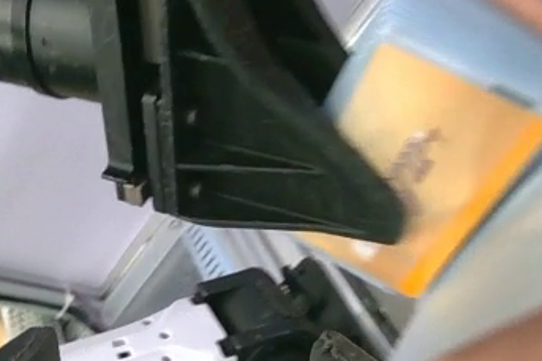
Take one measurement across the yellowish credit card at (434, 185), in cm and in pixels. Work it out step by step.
True size ≈ 4.9 cm
Edges: (347, 140), (489, 213)
Size in the image = √((489 − 347)² + (213 − 140)²) = 160 px
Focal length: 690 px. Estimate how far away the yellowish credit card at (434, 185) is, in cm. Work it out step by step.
Depth = focal length × true size / size in the image = 690 × 4.9 / 160 = 21.1 cm
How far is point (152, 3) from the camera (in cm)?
19.3
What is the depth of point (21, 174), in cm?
70.1
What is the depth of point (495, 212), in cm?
21.1
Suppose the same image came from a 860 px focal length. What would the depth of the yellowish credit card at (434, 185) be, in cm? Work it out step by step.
Depth = focal length × true size / size in the image = 860 × 4.9 / 160 = 26.3 cm
